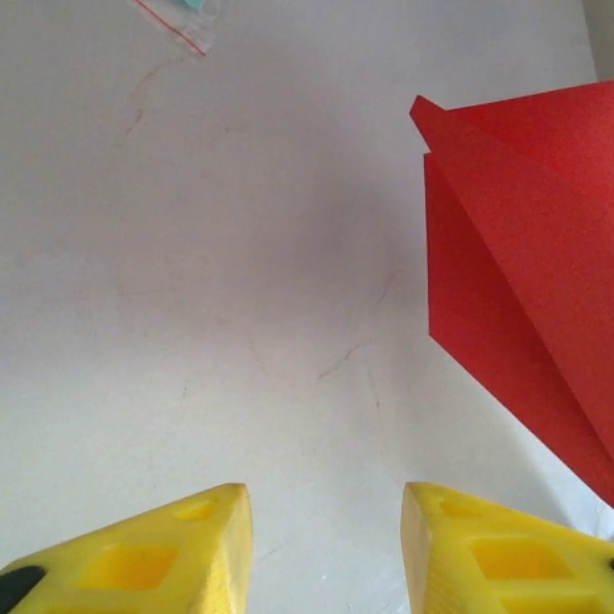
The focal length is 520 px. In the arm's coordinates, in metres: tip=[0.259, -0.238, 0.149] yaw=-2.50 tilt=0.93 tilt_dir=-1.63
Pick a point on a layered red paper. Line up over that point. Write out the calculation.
Layered red paper: at (538, 296)
Where the gripper would land: (90, 469)
Gap right in the image ≈ 0.135 m
Gap up in the image ≈ 0.065 m
Image right, in the arm's axes = (cos(yaw), sin(yaw)) = (cos(-2.50), sin(-2.50)) = (-0.801, -0.598)
Image up, in the arm's axes = (-sin(yaw), cos(yaw)) = (0.598, -0.801)
Move = gap right × image right + gap up × image up = 0.135 × (-0.801, -0.598) + 0.065 × (0.598, -0.801) = (-0.069, -0.133) m
Target = tip + move = (0.259, -0.238) + (-0.069, -0.133) = (0.190, -0.371) m
Distance to move = √((-0.069)² + (-0.133)²) = 0.150 m
Already lined up (within 0.02 m)? 0.150 ≥ 0.02, so no
